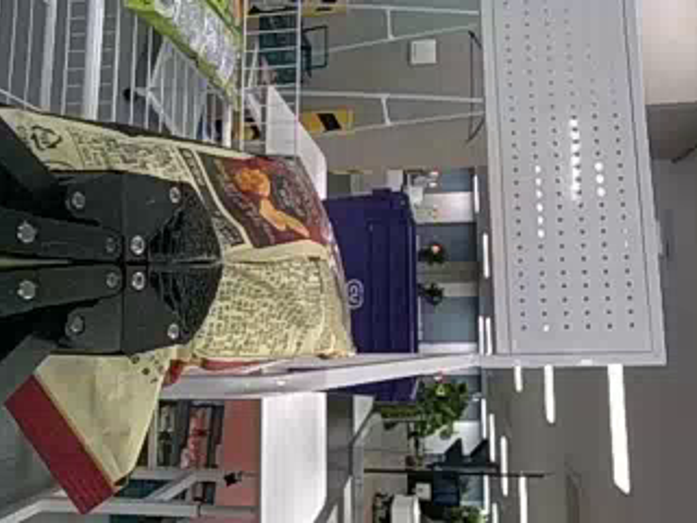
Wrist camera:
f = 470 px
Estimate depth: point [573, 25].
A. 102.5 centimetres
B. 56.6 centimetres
B
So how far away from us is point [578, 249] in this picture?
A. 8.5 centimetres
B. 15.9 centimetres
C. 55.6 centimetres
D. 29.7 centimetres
C
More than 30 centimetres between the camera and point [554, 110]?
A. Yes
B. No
A
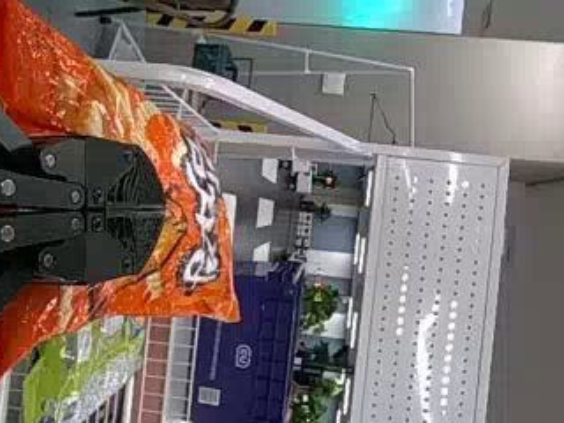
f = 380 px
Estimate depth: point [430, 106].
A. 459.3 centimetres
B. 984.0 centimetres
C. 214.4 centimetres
C
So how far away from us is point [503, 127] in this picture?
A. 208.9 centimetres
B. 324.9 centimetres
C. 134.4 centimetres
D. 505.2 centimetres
A
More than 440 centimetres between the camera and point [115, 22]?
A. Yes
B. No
B
